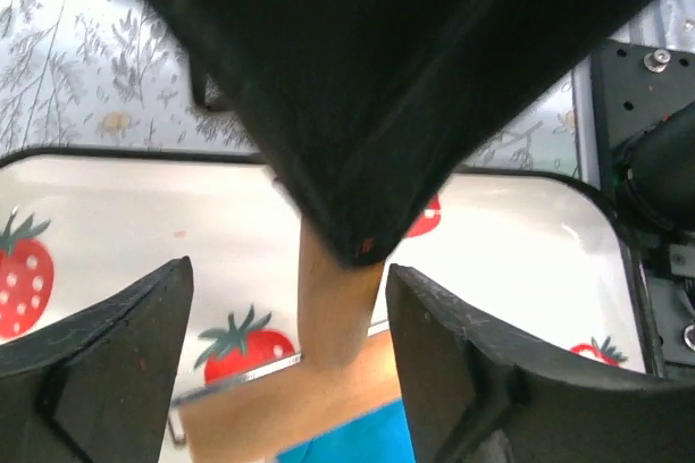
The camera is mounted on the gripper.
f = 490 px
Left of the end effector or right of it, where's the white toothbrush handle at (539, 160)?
The camera can't see the white toothbrush handle from here.

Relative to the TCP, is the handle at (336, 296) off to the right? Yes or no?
Yes.

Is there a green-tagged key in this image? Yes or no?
No.

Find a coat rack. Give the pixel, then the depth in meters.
I'd need a view that shows the coat rack, and this one doesn't.

